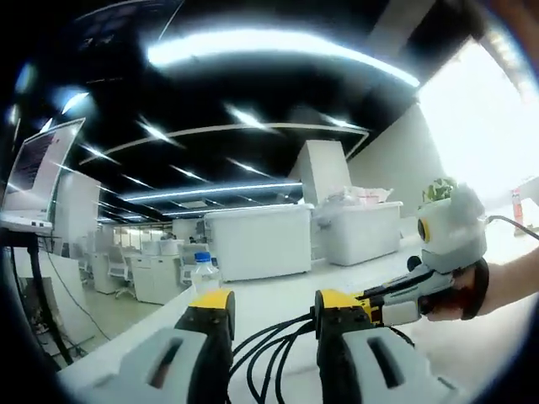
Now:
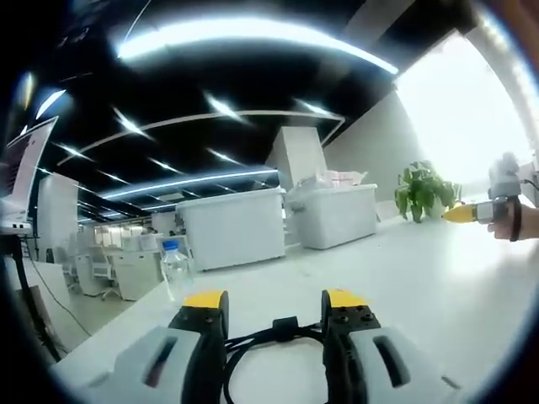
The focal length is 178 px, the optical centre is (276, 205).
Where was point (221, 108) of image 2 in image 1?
[246, 120]
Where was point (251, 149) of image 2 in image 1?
[275, 161]
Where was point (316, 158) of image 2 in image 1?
[340, 173]
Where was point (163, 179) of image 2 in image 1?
[186, 187]
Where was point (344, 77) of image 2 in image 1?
[366, 90]
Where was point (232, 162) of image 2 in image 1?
[256, 173]
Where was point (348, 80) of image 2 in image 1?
[370, 93]
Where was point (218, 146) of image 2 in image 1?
[243, 157]
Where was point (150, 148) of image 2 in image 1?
[175, 155]
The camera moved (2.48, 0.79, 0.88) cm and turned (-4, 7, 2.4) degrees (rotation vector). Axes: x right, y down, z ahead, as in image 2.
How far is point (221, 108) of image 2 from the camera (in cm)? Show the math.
In image 1: (246, 120)
Lens distortion: too large to triangulate
Depth ≈ 243.3 cm
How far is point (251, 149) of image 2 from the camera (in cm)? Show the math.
In image 1: (275, 161)
Lens distortion: small
Corrected for the turn = (275, 161) rotated by (4, -7, -2.4) degrees = (251, 148)
Shift in y = 148 − 149 = -1 px, too small to triangulate
Depth ≈ 397.4 cm
